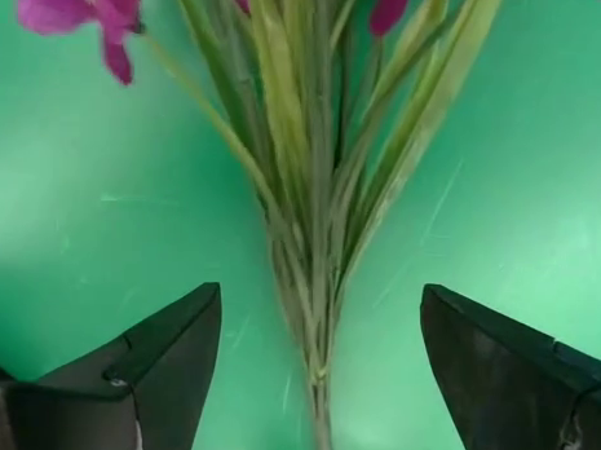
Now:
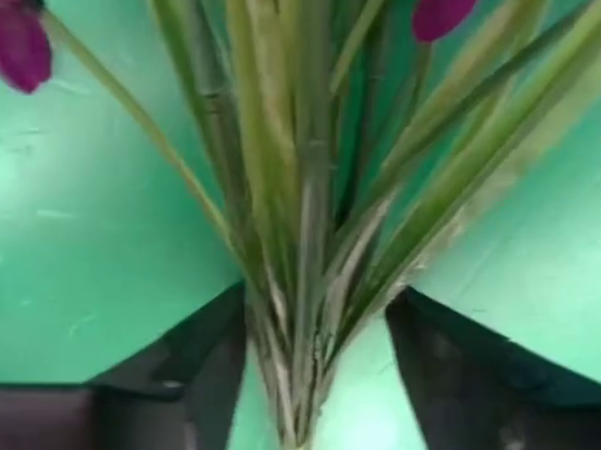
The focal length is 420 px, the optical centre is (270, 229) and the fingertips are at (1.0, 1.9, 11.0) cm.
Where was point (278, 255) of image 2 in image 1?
[295, 194]
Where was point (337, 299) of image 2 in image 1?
[340, 227]
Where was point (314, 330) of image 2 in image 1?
[326, 251]
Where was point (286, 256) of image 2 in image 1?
[301, 195]
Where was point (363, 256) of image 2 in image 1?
[355, 190]
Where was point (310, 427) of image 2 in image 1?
[329, 350]
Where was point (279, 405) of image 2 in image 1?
[304, 324]
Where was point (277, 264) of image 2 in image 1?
[295, 201]
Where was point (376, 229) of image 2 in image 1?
[362, 167]
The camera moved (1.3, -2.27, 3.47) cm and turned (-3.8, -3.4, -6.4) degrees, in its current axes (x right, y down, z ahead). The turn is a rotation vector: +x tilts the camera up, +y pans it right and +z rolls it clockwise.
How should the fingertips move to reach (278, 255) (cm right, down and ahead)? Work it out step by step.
Same point in image 1: (295, 194)
Lens distortion: small
Corrected for the turn = (295, 194) rotated by (3.8, 3.4, 6.4) degrees = (326, 170)
Disparity in y = 170 - 255 = -85 px
Pixels from centre = 170 - 229 = -59 px
Depth = (focal length · move down - pixels from centre · move ahead) / disparity = (420 · (-2.27) - (-59) · 3.47) / (-85) = (-953.4 - (-204.73)) / (-85) = -748.67 / (-85) = 8.8 cm
Right of the camera = (x - centre x) · depth / focal length = (278 - 270) · 8.8 / 420 = 0.2 cm
Down from the camera = (y - centre y) · depth / focal length = (255 - 229) · 8.8 / 420 = 0.5 cm
Offset = (right, down, depth) - fingertips = (0.2, 0.5, 8.8) - (1.0, 1.9, 11.0) = (-0.8, -1.4, -2.2) cm
Is that point where the fingertips would close? no
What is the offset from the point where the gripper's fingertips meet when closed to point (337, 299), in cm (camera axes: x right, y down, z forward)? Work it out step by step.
Same point in image 1: (340, 227)
Lens distortion: small
Corrected for the turn = (340, 227) rotated by (3.8, 3.4, 6.4) degrees = (367, 208)
Disparity in y = 208 - 299 = -91 px
Pixels from centre = 208 - 229 = -21 px
Depth = (focal length · move down - pixels from centre · move ahead) / disparity = (420 · (-2.27) - (-21) · 3.47) / (-91) = (-953.4 - (-72.87)) / (-91) = -880.53 / (-91) = 9.7 cm
Right of the camera = (x - centre x) · depth / focal length = (337 - 270) · 9.7 / 420 = 1.5 cm
Down from the camera = (y - centre y) · depth / focal length = (299 - 229) · 9.7 / 420 = 1.6 cm
Offset = (right, down, depth) - fingertips = (1.5, 1.6, 9.7) - (1.0, 1.9, 11.0) = (0.5, -0.3, -1.3) cm
Is that point where the fingertips would close? yes
